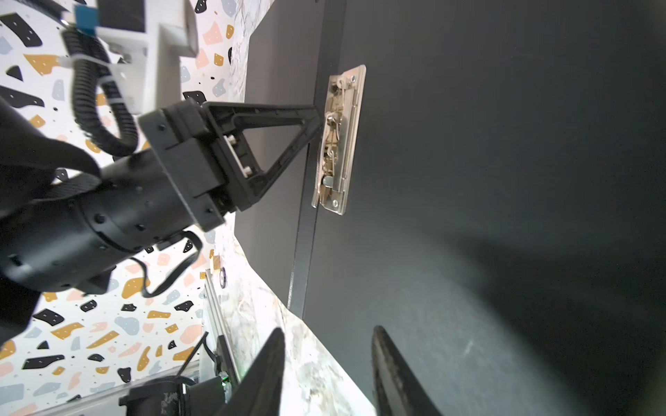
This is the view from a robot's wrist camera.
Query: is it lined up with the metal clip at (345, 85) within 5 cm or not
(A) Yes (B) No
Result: B
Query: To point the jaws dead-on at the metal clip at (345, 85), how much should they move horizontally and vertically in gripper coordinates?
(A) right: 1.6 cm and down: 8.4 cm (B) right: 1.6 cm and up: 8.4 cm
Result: B
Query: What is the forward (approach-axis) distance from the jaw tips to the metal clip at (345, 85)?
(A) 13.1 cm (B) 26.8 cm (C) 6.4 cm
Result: A
